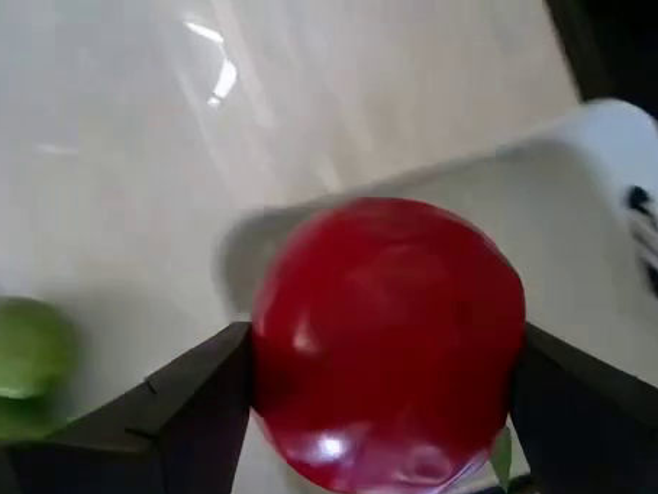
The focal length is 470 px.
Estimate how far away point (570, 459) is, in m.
0.08
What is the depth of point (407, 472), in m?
0.09
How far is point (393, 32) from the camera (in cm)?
26.4
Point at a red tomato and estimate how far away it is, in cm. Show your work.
Location: (384, 348)
Edges: (254, 332), (513, 362)
Apparent span = √((513 − 254)² + (362 − 332)²) = 261 px
Real span ≈ 5.2 cm
Depth = focal length × real span / apparent span = 470 × 5.2 / 261 = 9.4 cm
